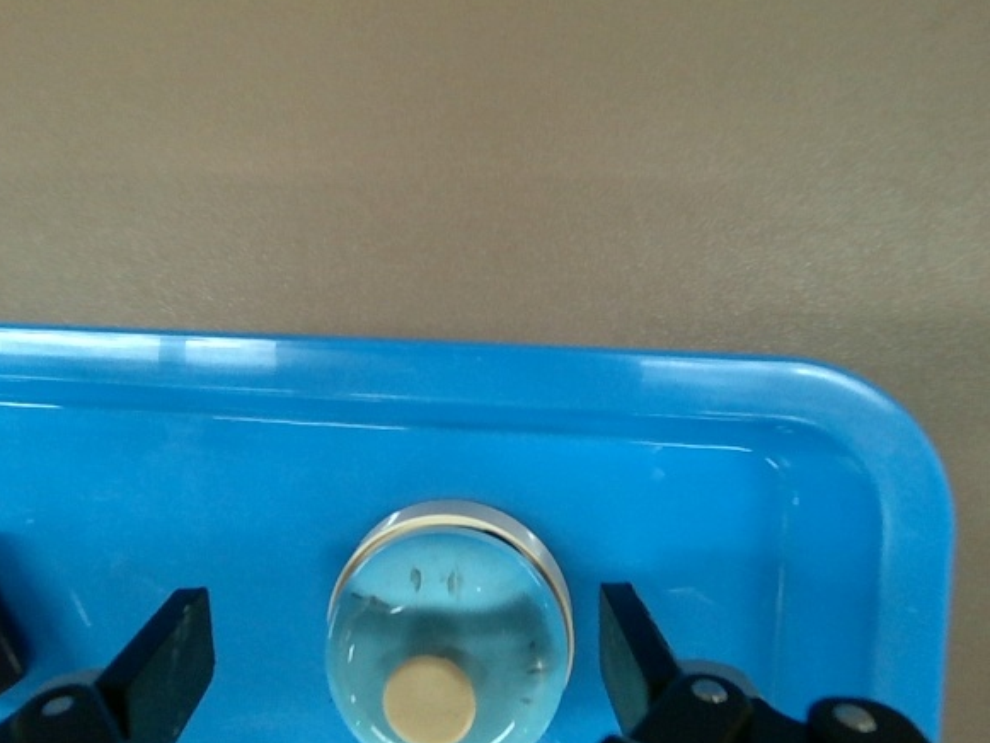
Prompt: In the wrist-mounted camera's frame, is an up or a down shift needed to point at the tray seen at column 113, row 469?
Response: Nudge it up.

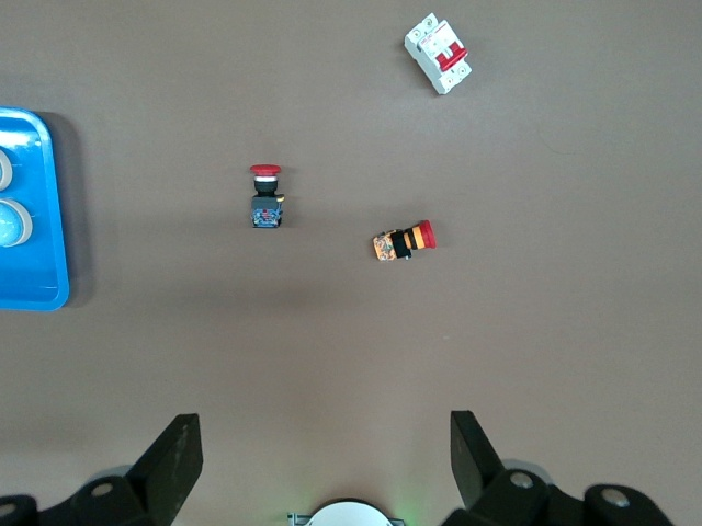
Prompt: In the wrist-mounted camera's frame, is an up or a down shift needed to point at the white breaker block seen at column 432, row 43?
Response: Nudge it up.

